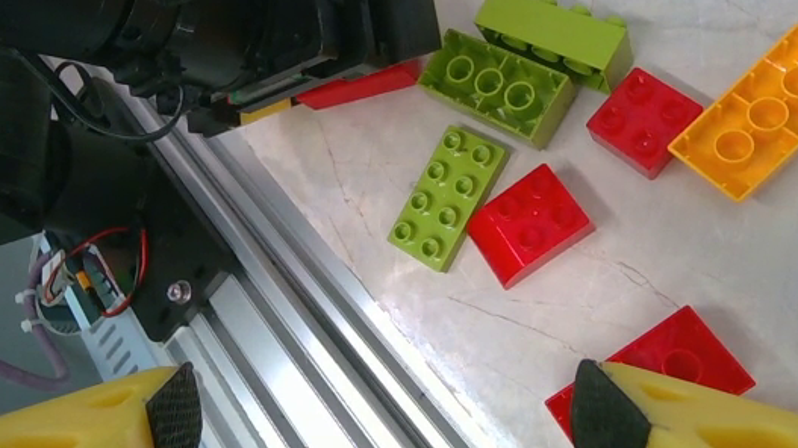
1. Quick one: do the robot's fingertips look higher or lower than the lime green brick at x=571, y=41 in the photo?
Lower
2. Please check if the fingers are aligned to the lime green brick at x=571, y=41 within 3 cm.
No
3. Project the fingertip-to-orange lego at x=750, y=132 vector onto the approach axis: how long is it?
13.4 cm
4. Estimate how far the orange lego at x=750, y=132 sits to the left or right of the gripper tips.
Right by 13.6 cm
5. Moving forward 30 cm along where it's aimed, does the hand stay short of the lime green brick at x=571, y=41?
No
